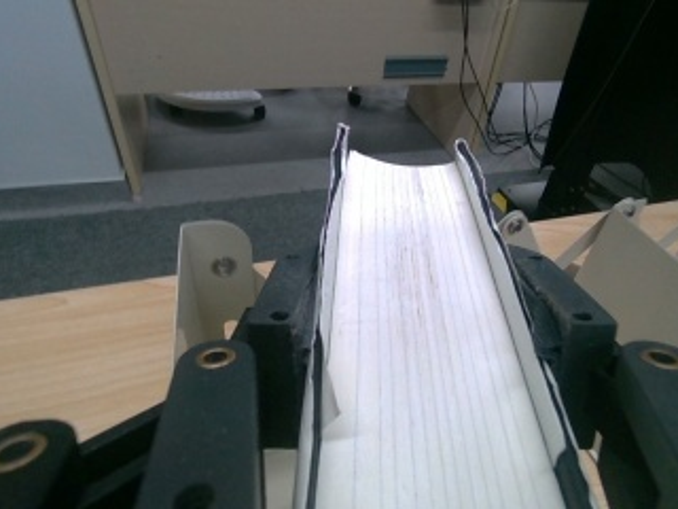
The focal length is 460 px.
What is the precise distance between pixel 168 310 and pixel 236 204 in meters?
1.216

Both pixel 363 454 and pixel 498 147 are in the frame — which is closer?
pixel 363 454

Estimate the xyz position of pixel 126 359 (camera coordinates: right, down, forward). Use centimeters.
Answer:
(-14.6, 7.2, 32.0)

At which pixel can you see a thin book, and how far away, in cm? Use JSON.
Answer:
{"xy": [431, 350], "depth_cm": 8.5}

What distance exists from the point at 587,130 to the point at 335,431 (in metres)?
1.542

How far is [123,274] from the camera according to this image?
4.157ft

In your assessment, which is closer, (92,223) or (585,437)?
(585,437)

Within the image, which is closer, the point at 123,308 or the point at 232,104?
the point at 123,308

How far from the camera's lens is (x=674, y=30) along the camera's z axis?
1157 mm

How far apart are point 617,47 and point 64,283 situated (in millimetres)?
1598

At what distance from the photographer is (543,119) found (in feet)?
6.281

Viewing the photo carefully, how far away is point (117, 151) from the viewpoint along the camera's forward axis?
1.428m

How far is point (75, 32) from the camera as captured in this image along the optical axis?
1185 millimetres

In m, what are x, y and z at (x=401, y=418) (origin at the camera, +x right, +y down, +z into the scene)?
(0.010, 0.027, 0.075)

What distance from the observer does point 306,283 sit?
0.088 m

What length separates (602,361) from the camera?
7.5cm

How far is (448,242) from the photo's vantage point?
118 millimetres

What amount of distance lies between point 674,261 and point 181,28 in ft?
4.378
